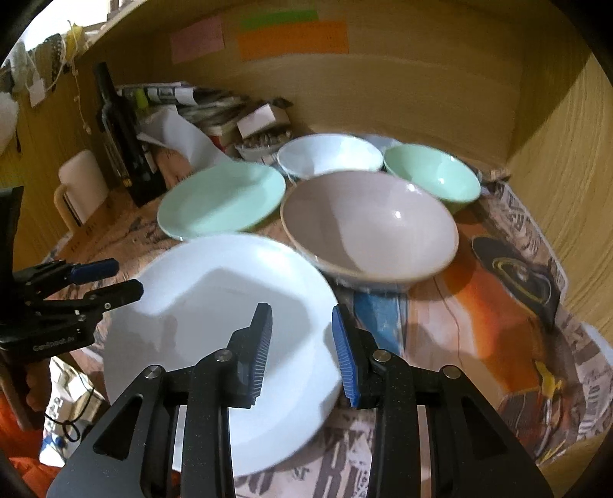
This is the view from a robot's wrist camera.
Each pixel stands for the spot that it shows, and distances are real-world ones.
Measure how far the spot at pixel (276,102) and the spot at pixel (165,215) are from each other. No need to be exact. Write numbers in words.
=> Twenty-six centimetres
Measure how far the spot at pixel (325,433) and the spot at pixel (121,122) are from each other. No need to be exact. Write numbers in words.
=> Forty-six centimetres
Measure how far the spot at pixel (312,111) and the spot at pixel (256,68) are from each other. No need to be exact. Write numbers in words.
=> Fourteen centimetres
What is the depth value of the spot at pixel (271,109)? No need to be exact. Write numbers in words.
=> Thirty-four centimetres
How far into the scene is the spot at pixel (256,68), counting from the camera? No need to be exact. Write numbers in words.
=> Thirty-four centimetres
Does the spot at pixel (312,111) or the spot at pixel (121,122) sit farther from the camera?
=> The spot at pixel (312,111)
